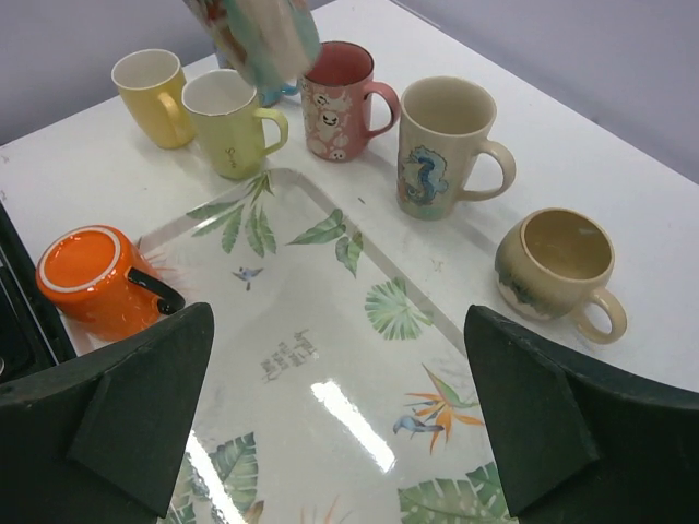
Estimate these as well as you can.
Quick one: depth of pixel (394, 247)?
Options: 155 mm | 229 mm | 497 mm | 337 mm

497 mm

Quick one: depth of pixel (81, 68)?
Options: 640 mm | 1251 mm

640 mm

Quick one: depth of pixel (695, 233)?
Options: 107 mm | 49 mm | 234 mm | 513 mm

513 mm

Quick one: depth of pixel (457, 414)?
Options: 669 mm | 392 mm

392 mm

